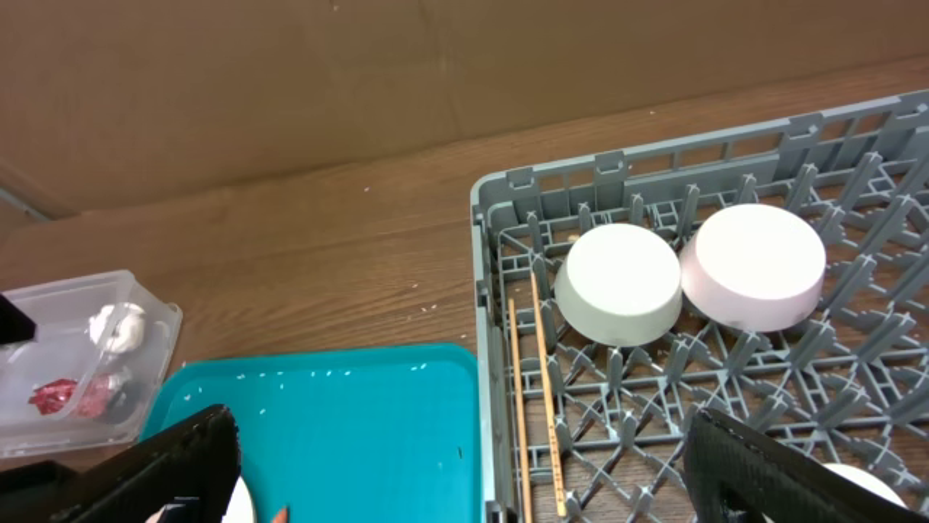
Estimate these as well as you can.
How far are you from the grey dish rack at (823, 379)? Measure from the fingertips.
43.9 centimetres
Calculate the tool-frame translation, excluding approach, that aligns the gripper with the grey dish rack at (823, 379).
right: 30.9 centimetres; down: 18.8 centimetres
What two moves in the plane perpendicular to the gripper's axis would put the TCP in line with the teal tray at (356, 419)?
left: 11.4 centimetres; down: 29.4 centimetres
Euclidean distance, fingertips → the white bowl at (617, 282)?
34.6 centimetres
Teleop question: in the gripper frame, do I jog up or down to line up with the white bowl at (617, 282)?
down
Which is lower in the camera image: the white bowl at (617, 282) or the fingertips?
the fingertips
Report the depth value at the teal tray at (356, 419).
50.4 centimetres
